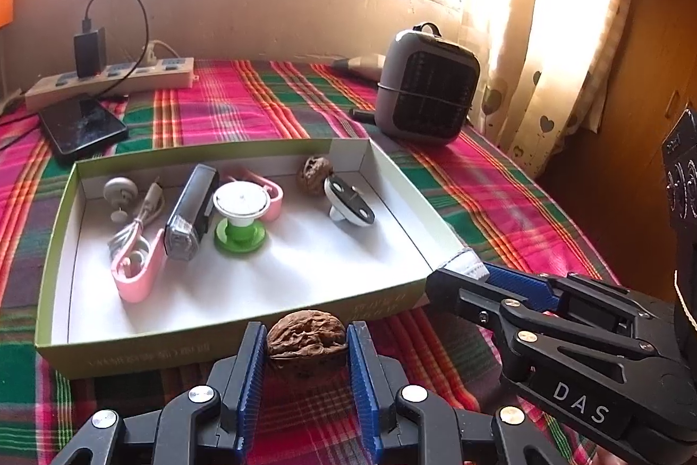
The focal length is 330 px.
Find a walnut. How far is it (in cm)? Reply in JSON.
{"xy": [307, 343], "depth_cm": 10.7}
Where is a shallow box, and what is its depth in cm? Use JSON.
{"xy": [313, 262], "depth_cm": 20.8}
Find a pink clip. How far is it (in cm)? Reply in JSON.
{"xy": [136, 281], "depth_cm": 15.3}
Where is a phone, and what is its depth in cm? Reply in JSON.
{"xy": [80, 127], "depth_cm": 26.4}
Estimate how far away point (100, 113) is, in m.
0.29
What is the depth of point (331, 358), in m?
0.11
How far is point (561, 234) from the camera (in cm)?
30.9
